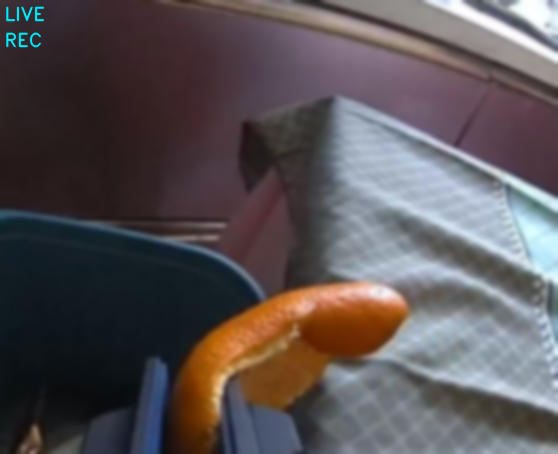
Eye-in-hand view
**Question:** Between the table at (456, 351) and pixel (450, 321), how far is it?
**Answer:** The 3D distance between pixel (450, 321) and the table at (456, 351) comes to 2.4 cm.

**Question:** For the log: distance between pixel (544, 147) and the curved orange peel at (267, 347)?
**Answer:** The actual distance between pixel (544, 147) and the curved orange peel at (267, 347) is close to 96.1 cm.

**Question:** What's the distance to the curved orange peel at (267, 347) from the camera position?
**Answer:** The estimated depth of the curved orange peel at (267, 347) from the camera is 12.0 cm.

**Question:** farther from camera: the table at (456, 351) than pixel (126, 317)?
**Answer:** nope

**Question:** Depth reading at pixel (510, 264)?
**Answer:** The distance from the camera to pixel (510, 264) is 32.9 cm.

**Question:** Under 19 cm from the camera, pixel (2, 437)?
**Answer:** nope

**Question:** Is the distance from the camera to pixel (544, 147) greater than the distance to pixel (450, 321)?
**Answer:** yep

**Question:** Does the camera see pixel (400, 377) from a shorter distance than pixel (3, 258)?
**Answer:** yep

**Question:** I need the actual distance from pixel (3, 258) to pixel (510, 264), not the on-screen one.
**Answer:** The direct distance between pixel (3, 258) and pixel (510, 264) works out to 32.6 cm.

